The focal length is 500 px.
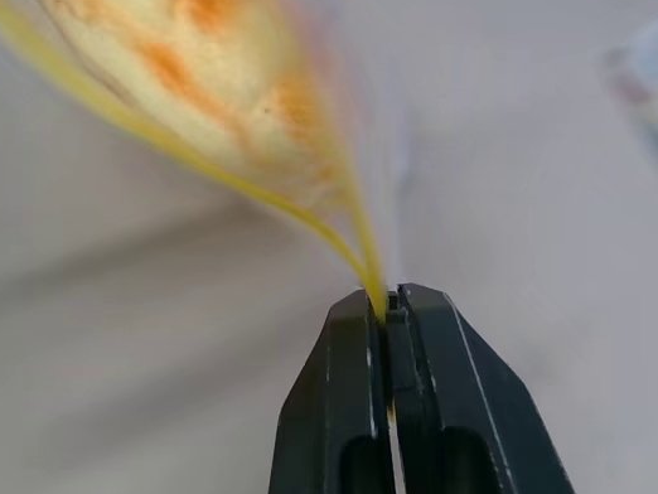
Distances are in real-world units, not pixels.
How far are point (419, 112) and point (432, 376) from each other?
0.15 meters

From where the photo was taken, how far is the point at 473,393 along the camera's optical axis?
0.211 feet

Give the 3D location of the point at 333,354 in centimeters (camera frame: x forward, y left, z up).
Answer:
(7.4, -0.1, -1.6)

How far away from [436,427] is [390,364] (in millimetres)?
14

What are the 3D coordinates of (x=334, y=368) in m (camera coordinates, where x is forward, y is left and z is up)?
(0.071, -0.001, -0.018)

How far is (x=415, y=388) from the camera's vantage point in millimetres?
68

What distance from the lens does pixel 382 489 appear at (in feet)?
0.21

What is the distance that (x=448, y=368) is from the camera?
6.7cm

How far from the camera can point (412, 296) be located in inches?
3.31

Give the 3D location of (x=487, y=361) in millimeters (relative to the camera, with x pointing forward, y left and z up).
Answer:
(69, -23, -16)

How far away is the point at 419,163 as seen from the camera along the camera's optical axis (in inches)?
7.16

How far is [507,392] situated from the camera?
0.07 metres

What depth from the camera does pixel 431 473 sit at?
0.06 meters

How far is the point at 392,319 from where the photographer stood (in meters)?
0.08
